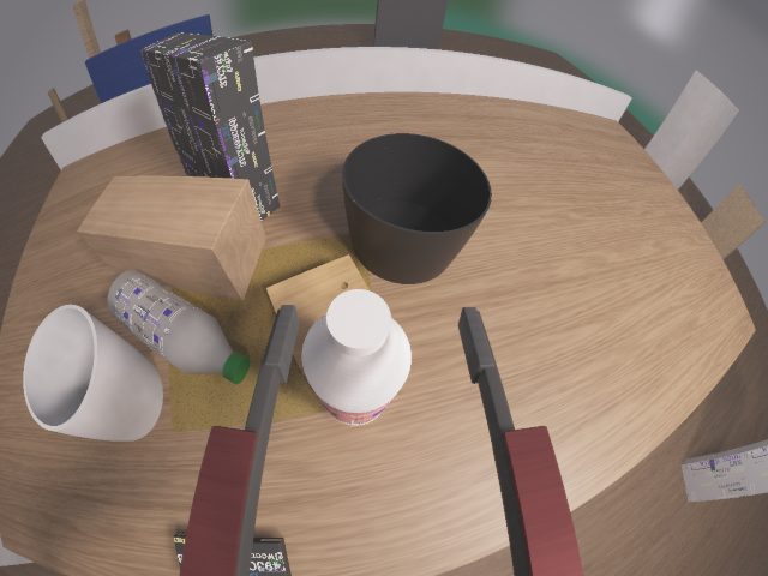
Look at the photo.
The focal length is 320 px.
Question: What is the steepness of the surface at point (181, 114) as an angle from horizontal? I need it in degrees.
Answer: 90°

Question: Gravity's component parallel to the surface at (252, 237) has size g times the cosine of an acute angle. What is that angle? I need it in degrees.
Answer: 0°

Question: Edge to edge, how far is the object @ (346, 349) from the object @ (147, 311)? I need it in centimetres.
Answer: 7 centimetres

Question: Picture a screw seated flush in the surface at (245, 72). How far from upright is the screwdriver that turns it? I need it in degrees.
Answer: 90°

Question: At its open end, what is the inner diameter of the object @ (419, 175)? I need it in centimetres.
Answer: 15 centimetres

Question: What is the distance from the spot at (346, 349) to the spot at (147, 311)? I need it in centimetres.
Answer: 25 centimetres

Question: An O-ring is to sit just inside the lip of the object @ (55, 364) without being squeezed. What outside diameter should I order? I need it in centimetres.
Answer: 11 centimetres

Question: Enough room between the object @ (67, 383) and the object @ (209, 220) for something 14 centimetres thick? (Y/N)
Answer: N

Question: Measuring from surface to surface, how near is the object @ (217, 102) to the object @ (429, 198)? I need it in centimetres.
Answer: 10 centimetres

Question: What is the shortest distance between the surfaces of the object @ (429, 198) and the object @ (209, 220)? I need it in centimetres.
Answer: 10 centimetres

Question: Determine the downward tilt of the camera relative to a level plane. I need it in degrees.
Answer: 60°

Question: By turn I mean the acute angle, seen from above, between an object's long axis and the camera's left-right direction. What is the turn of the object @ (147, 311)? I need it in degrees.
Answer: 22°

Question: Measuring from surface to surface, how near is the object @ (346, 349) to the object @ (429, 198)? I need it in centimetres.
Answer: 9 centimetres

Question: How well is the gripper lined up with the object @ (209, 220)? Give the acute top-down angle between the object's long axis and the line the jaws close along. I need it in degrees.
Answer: 7°

